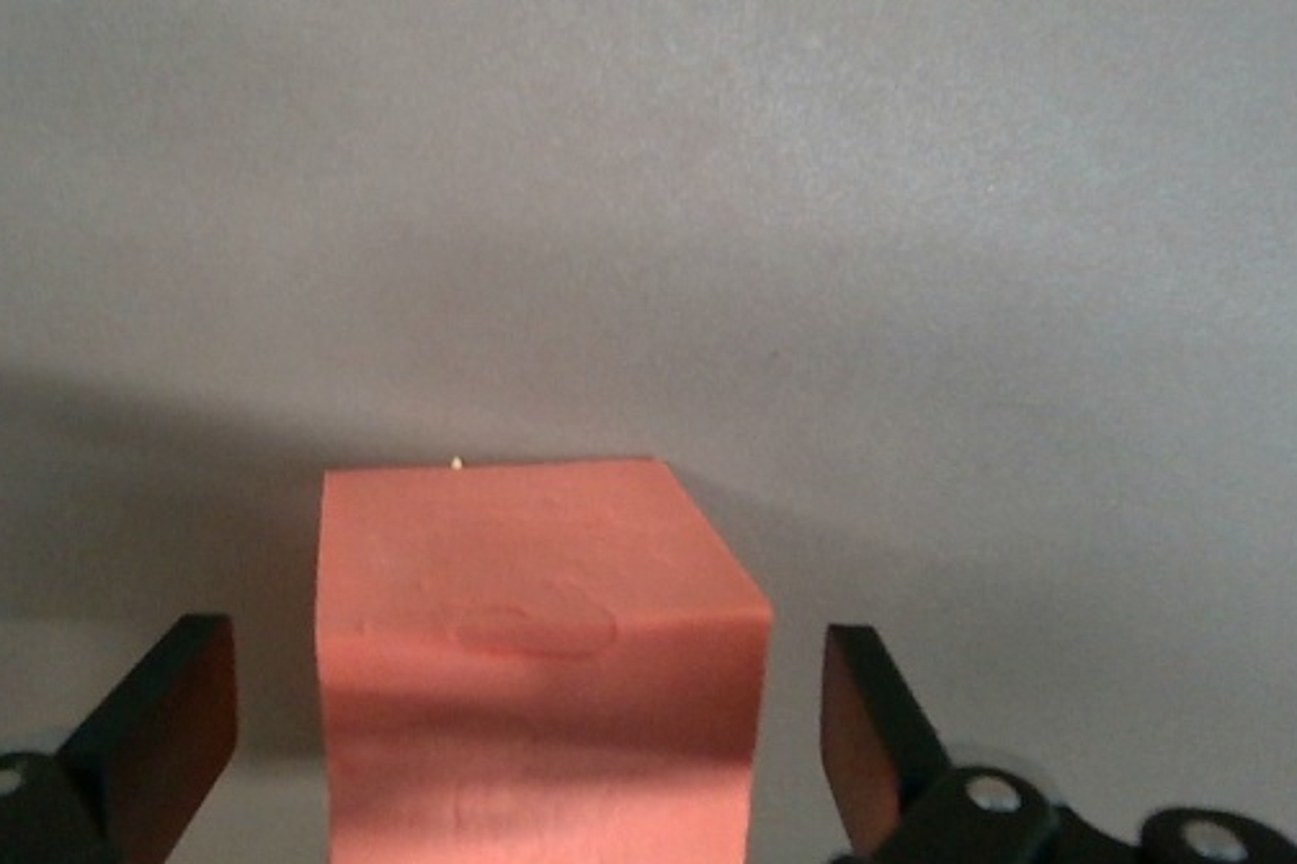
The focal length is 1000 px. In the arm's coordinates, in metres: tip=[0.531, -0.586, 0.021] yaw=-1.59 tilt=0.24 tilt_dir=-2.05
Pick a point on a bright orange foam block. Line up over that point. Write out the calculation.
Bright orange foam block: pixel (542, 638)
Where the gripper would land: (530, 680)
Error right in the picture ≈ -0.002 m
Error up in the picture ≈ 0.026 m
Picture right, in the arm's axes = (cos(yaw), sin(yaw)) = (cos(-1.59), sin(-1.59)) = (-0.019, -1.000)
Picture up, in the arm's axes = (-sin(yaw), cos(yaw)) = (1.000, -0.019)
Move = error right × picture right + error up × picture up = -0.002 × (-0.019, -1.000) + 0.026 × (1.000, -0.019) = (0.026, 0.002) m
New position = tip + move = (0.531, -0.586) + (0.026, 0.002) = (0.557, -0.584) m
Length of the move = √(0.026² + 0.002²) = 0.026 m
Lined up to begin with (within 0.02 m)? 0.026 ≥ 0.02, so no
